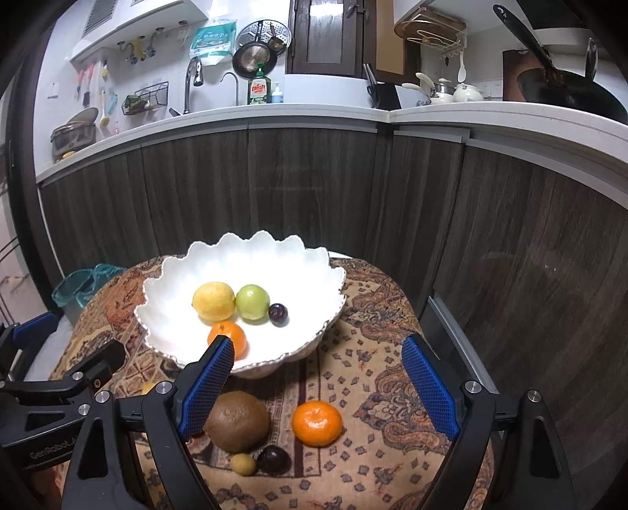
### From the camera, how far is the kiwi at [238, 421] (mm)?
167

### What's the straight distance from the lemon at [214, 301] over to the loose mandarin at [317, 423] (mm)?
192

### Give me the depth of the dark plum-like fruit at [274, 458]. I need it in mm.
156

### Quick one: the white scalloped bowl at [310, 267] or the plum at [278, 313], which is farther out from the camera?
white scalloped bowl

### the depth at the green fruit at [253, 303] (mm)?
303

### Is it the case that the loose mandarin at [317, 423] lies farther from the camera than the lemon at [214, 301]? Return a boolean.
False

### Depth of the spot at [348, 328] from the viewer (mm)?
325

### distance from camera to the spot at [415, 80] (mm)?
1008

